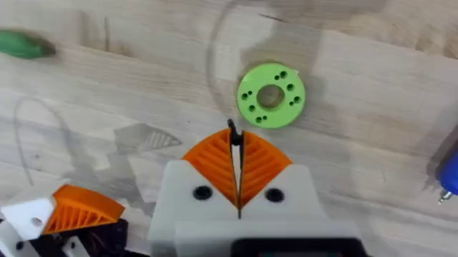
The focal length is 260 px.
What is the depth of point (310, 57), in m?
0.343
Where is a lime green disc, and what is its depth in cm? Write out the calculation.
Pixel: (270, 96)
Edge pixels: (237, 95), (305, 95)
Apparent size = 305 - 237 = 68 px
Actual size ≈ 8.9 cm
Distance from the camera = focal length × actual size / apparent size = 260 × 8.9 / 68 = 34.0 cm
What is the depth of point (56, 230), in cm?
24.5
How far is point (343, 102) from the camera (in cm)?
35.8
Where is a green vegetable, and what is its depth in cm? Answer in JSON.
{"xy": [26, 43], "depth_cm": 34.6}
